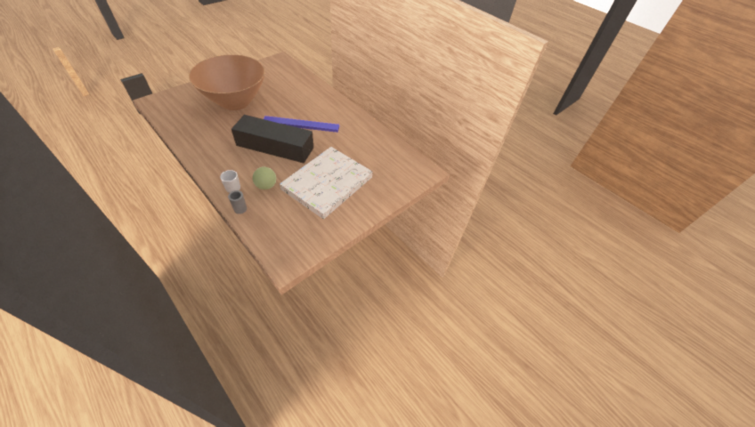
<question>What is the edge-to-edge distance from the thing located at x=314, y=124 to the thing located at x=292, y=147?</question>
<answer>about 4.6 cm</answer>
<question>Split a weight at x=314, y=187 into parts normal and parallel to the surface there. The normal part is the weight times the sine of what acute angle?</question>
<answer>about 90°</answer>
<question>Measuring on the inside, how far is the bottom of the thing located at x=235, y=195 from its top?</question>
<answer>about 4.7 cm</answer>
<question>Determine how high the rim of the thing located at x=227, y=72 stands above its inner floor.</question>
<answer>about 9.8 cm</answer>
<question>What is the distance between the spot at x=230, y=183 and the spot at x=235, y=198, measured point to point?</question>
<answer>about 4.5 cm</answer>
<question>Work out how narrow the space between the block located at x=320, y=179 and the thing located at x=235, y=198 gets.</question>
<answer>about 9.3 cm</answer>
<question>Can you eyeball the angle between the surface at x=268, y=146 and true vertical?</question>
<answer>about 0°</answer>
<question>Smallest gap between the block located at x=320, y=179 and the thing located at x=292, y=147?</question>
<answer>about 2.3 cm</answer>
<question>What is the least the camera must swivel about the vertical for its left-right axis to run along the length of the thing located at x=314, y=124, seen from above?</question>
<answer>about 5°</answer>
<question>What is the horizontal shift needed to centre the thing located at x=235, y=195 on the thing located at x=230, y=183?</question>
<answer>about 7.5 cm</answer>
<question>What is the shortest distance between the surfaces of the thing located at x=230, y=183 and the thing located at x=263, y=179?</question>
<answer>about 3.4 cm</answer>
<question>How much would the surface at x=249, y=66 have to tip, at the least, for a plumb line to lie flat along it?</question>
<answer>about 27°</answer>
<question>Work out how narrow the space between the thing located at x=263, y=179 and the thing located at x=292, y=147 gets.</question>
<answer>about 8.0 cm</answer>
